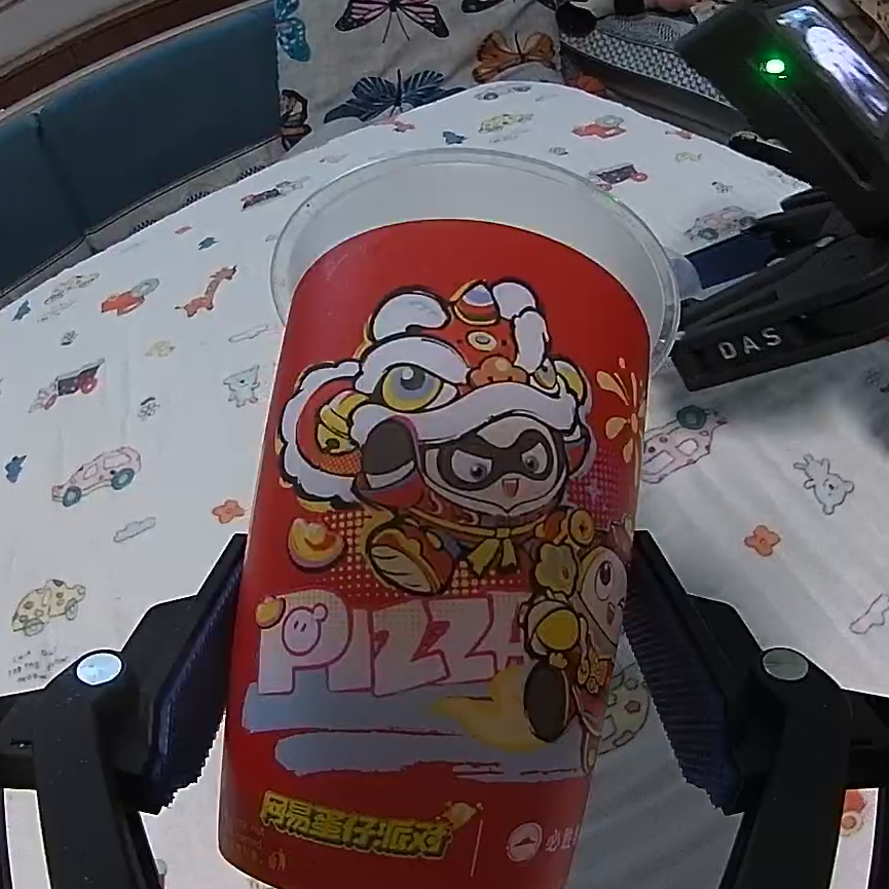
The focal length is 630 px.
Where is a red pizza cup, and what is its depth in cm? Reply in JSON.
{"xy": [475, 310], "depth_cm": 9.1}
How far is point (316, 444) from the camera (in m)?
0.087
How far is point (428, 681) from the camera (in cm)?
7.0
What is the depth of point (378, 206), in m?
0.102
